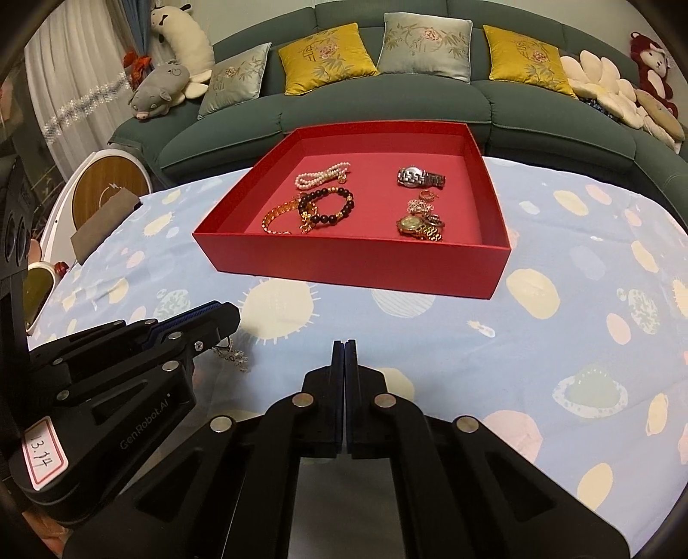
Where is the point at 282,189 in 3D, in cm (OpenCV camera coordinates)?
(-7.8, -11.2, 31.3)

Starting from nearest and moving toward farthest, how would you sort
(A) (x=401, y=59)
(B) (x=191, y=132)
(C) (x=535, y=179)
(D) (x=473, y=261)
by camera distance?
(D) (x=473, y=261) < (C) (x=535, y=179) < (A) (x=401, y=59) < (B) (x=191, y=132)

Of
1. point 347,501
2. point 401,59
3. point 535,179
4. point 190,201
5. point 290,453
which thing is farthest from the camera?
point 401,59

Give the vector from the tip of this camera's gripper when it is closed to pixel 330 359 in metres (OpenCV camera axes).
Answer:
(-0.010, 0.014, 0.032)

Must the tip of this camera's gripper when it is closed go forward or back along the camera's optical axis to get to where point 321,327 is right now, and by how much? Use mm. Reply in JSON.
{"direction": "forward", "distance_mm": 48}

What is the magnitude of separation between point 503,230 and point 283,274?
164mm

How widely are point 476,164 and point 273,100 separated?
1.005 m

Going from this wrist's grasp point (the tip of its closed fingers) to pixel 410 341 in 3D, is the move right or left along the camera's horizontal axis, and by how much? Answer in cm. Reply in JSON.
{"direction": "right", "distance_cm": 4.0}

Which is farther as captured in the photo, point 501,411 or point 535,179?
point 535,179

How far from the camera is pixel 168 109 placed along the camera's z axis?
3.065ft

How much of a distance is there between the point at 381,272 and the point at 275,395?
0.105 meters

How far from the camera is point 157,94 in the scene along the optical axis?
79.4 cm

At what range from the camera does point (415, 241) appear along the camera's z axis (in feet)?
0.477

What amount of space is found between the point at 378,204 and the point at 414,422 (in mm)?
226

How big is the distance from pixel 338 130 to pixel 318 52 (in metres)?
0.980

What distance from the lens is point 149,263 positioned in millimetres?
277

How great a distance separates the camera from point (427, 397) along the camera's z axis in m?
0.134

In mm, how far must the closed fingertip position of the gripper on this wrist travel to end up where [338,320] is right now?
50

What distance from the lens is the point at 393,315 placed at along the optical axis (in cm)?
17.4

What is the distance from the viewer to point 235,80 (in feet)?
3.165

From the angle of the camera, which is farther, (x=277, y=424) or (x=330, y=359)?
(x=330, y=359)

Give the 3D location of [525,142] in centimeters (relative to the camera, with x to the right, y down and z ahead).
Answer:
(57.7, -43.6, 61.2)

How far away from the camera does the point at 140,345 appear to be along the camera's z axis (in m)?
0.103

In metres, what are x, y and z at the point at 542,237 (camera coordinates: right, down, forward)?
(0.183, -0.039, 0.192)

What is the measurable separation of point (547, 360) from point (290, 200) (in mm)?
291

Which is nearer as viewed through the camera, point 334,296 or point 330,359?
point 330,359

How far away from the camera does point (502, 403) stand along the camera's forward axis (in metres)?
0.120
